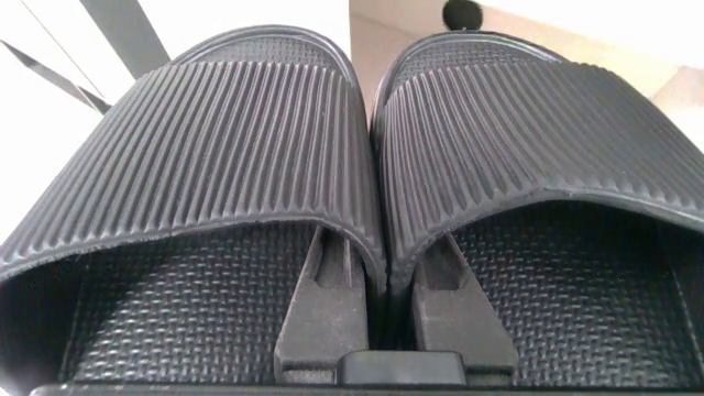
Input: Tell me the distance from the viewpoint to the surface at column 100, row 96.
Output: 775 mm.
